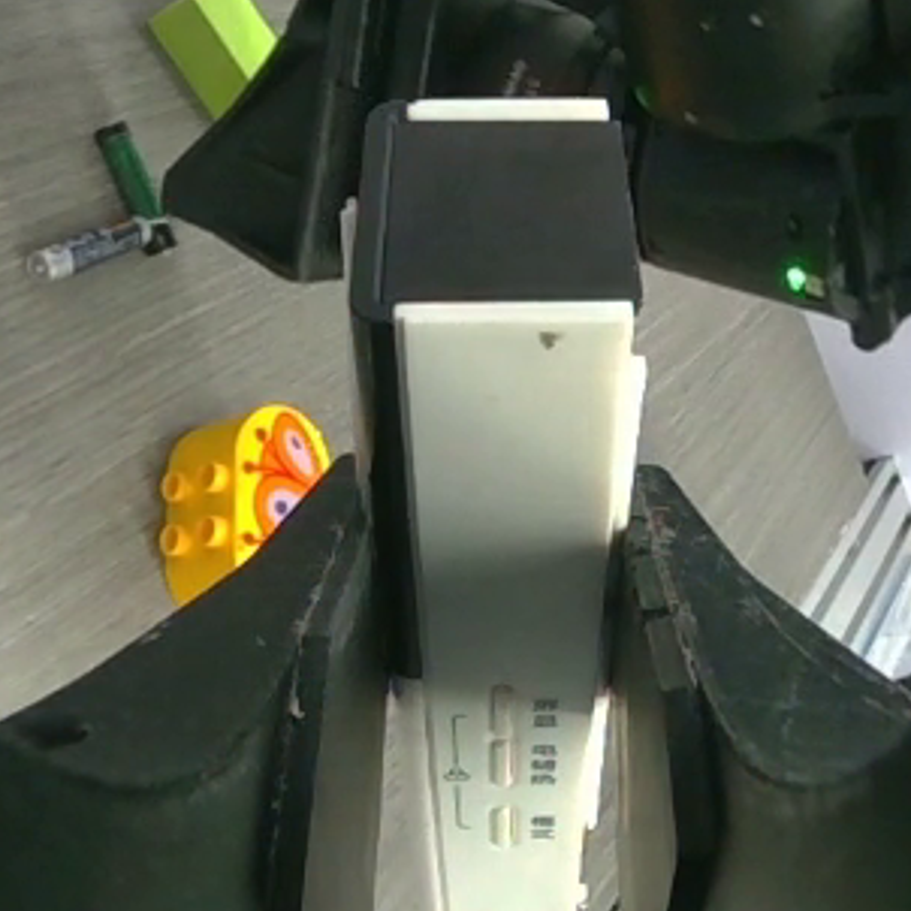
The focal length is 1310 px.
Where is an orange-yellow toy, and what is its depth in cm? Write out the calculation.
Pixel: (245, 466)
Edges: (164, 556), (293, 412)
Size in the image = sqrt((293 - 164)**2 + (556 - 412)**2) = 193 px
Physical size ~ 5.6 cm
Distance from the camera = focal length * physical size / size in the image = 1310 * 5.6 / 193 = 38.0 cm
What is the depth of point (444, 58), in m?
0.312
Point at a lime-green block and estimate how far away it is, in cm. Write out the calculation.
Pixel: (218, 37)
Edges: (180, 69), (260, 16)
Size in the image = sqrt((260 - 180)**2 + (69 - 16)**2) = 96 px
Physical size ~ 3.3 cm
Distance from the camera = focal length * physical size / size in the image = 1310 * 3.3 / 96 = 45.0 cm
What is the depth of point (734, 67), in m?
0.240
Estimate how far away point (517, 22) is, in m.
0.314
